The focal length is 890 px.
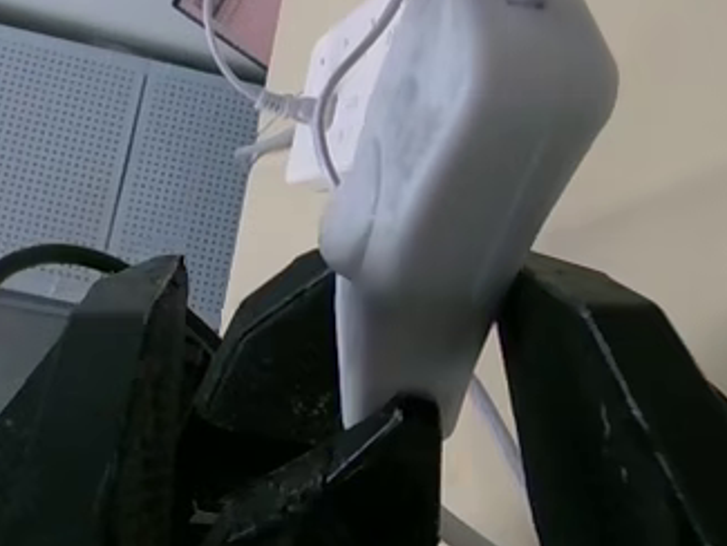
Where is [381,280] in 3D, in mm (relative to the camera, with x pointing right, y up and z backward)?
(2, -1, -89)

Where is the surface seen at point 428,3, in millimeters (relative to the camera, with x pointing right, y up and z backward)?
(6, 25, -82)

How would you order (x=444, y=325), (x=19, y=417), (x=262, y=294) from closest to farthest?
1. (x=19, y=417)
2. (x=444, y=325)
3. (x=262, y=294)

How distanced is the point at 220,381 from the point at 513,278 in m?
0.051

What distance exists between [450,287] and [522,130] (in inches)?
0.75

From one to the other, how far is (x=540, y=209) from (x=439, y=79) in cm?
1.5

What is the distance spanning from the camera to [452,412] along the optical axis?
10.8 cm

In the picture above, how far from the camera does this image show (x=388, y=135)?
8.7 centimetres

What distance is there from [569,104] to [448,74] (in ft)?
0.034

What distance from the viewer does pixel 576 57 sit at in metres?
0.076

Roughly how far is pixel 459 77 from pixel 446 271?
0.020 metres

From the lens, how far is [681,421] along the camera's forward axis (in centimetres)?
7.1

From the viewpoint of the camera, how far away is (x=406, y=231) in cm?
8.4

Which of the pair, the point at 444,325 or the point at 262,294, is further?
the point at 262,294

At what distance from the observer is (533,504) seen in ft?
0.309

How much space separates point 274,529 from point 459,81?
5.4 centimetres

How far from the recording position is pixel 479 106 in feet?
0.248

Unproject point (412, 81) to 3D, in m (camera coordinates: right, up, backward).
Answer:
(0.005, 0.018, -0.084)

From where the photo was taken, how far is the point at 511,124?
0.076 metres

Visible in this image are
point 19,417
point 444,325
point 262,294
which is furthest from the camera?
point 262,294

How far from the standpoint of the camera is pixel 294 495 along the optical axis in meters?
0.099
